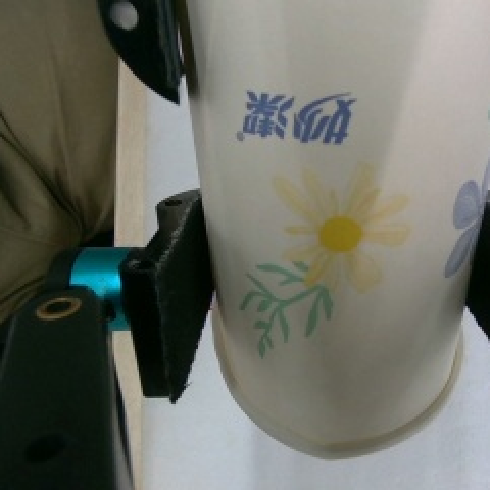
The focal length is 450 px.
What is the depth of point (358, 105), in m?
0.066
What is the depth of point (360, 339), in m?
0.087
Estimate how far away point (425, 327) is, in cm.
9.1
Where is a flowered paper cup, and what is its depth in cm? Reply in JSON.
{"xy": [346, 88], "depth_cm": 6.5}
